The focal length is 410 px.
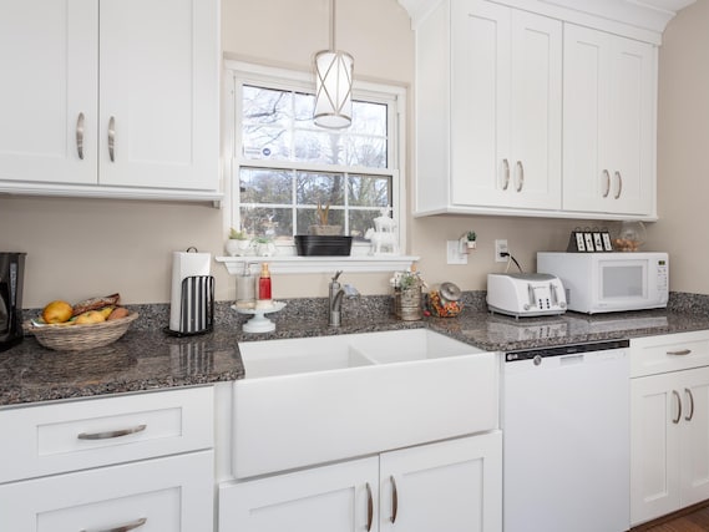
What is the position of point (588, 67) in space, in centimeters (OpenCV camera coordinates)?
(121, -102, 209)

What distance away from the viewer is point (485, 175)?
75.2 inches

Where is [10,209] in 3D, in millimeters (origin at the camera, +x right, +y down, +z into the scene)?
(-1297, -212, 1599)

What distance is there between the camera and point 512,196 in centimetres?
196

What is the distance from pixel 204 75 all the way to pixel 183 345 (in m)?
0.97

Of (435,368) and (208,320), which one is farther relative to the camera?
(208,320)

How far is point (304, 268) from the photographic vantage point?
1966 mm

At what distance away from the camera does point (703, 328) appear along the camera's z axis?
1852 millimetres

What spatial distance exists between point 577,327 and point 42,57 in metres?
2.20

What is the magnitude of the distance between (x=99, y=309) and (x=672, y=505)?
2.54m

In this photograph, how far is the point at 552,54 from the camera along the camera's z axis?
6.59ft

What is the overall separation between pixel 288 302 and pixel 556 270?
56.9 inches

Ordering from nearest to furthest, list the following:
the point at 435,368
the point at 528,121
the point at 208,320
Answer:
the point at 435,368
the point at 208,320
the point at 528,121

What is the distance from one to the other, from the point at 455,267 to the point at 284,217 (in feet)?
3.11

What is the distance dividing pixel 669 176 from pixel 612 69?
2.21 feet

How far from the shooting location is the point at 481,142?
6.22 ft

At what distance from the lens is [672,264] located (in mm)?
2253

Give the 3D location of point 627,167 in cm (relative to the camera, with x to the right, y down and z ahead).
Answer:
(150, -54, 221)

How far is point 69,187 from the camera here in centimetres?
138

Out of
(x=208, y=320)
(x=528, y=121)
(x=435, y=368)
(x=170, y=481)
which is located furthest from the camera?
(x=528, y=121)

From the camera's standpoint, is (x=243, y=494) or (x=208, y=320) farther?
(x=208, y=320)

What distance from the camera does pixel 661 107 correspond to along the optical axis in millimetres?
2282

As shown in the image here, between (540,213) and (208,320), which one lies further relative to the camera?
(540,213)
